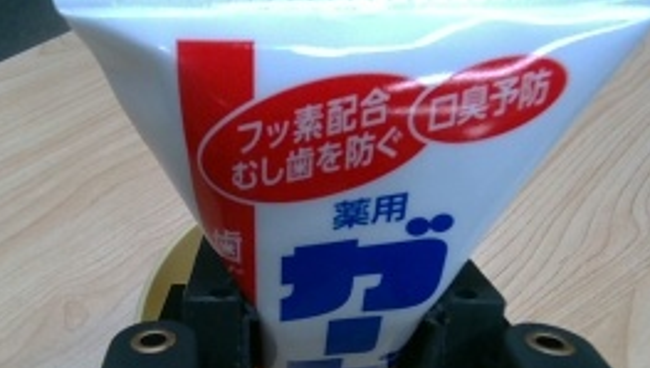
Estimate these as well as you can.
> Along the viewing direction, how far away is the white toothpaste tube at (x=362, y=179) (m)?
0.056 meters
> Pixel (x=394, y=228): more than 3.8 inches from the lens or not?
no
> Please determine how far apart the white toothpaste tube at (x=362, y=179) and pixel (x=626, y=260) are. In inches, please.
10.2 inches
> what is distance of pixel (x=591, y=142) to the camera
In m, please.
0.317 meters
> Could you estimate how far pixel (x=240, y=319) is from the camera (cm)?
7.4 centimeters
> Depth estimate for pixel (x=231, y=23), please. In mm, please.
45 millimeters
